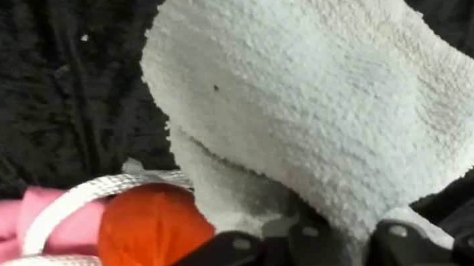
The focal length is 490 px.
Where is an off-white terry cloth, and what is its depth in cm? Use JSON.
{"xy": [323, 102], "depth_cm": 13.6}
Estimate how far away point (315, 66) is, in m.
0.139
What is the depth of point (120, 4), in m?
0.323
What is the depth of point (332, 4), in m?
0.144
